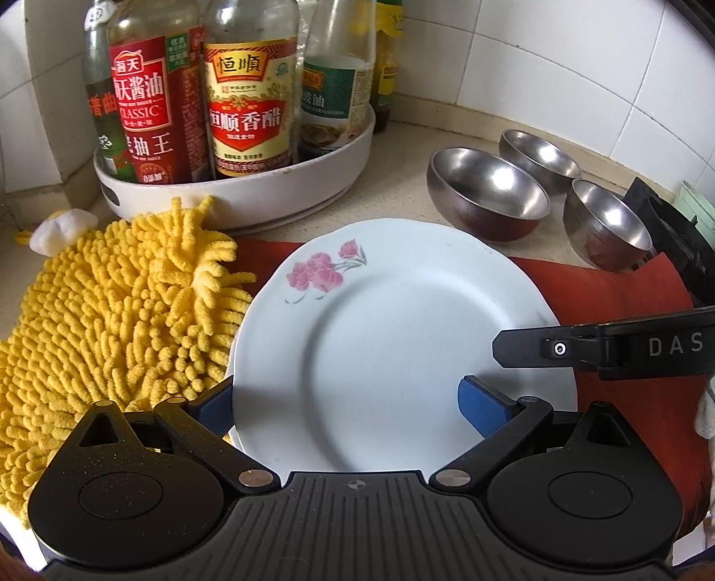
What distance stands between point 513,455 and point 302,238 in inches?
8.97

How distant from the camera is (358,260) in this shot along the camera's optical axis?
0.161 metres

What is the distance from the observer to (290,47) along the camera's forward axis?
16.4 cm

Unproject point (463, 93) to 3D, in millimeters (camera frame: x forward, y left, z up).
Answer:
(413, -160, 309)

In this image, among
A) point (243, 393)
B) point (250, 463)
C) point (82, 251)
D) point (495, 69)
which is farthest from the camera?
point (495, 69)

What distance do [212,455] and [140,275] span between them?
0.178 m

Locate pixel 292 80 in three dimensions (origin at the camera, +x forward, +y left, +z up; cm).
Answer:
(18.8, 4.3, 14.8)

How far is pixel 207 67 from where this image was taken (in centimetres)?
15.9

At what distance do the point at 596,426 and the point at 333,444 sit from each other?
0.099 metres

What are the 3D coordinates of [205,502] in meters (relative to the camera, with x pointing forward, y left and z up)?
(0.049, 0.028, -0.038)

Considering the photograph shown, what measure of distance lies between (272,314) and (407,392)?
6.8 centimetres

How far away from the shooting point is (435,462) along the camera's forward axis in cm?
13.3

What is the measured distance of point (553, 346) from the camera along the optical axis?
12.4 centimetres

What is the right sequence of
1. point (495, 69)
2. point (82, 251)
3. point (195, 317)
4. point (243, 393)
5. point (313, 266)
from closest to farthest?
point (243, 393) → point (313, 266) → point (195, 317) → point (82, 251) → point (495, 69)

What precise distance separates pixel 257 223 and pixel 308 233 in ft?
0.140

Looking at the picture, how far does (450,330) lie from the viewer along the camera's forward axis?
0.160 m

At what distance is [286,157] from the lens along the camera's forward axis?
233 mm

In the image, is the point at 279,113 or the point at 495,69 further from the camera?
the point at 495,69

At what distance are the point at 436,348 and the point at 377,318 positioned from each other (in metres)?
0.032

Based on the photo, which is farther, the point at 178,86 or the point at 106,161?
the point at 106,161

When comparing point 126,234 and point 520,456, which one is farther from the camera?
point 126,234

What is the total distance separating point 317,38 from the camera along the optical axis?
20.2 cm

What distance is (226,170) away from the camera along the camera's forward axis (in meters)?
0.220
